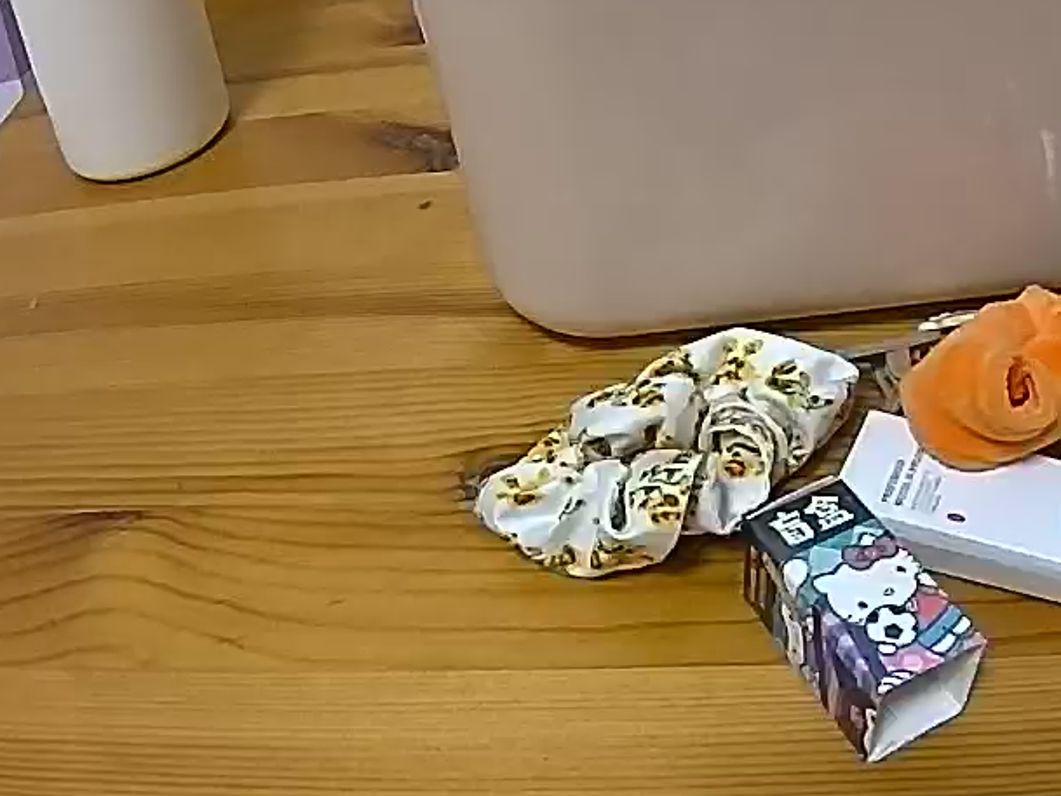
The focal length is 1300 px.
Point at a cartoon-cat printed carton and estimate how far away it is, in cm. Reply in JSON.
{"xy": [861, 634], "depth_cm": 23.7}
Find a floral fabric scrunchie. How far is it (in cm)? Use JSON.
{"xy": [655, 460], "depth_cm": 27.3}
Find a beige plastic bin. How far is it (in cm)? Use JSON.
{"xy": [948, 60], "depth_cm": 26.6}
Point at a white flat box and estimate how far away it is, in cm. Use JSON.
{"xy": [1009, 512], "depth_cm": 26.7}
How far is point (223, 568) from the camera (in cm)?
28.8
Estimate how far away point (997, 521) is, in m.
0.266
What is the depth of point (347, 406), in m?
0.323
